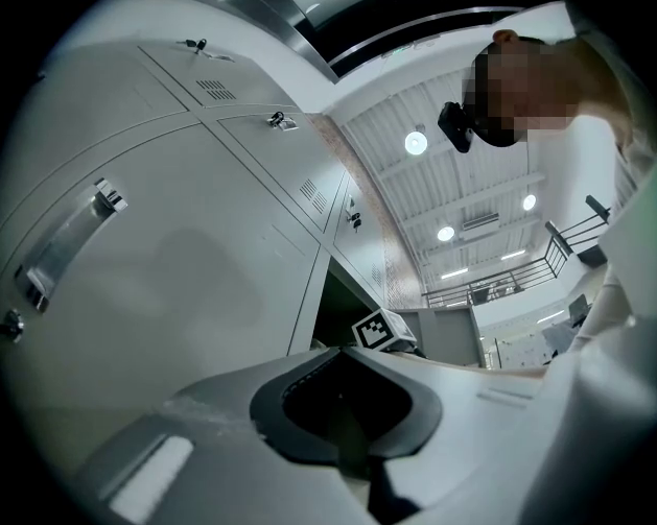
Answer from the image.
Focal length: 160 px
Prompt: Of the point at column 385, row 294 and the point at column 476, row 219, which sits deeper in the scene?
Response: The point at column 476, row 219

Prompt: Depth reading at the point at column 256, row 194?
Response: 186 millimeters

Prompt: From where this photo was taken, how far away is the point at column 219, row 326?
Response: 113 millimeters

